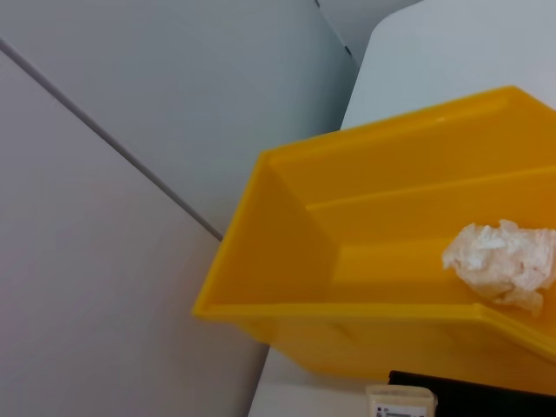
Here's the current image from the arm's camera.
Input: Which is the more distant of point column 160, row 45 and point column 44, row 241? Format: JSON
Output: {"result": "point column 160, row 45"}
Input: Tell me the distance from the camera to point column 495, row 285. (Unit: centimeters) Format: JSON
Output: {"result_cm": 31.2}
Input: Which sits in front relative to the camera, point column 186, row 260 or point column 491, row 69? Format: JSON
Output: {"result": "point column 186, row 260"}
Input: What depth would a depth sensor at the camera report for point column 279, row 376 (centimeters)? Format: JSON
Output: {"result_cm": 41.1}
Input: How far off is point column 251, row 372 from whoever took this picture (centimeters)? Format: JSON
Output: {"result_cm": 43.1}
